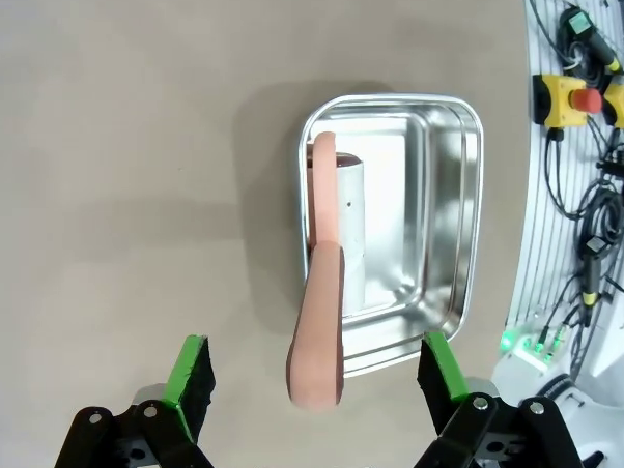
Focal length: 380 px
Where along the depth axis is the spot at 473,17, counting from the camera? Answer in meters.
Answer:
The camera is 0.259 m from the spot at 473,17.
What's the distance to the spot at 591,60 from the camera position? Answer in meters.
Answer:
Close to 0.482 m.
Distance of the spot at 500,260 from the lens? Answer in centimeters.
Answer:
It's about 34.5 cm away.
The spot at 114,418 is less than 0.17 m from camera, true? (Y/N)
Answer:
Y
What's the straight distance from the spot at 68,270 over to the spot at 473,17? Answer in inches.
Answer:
The distance is about 14.5 in.
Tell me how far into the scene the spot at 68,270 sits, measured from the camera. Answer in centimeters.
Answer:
It's 22.1 cm away.
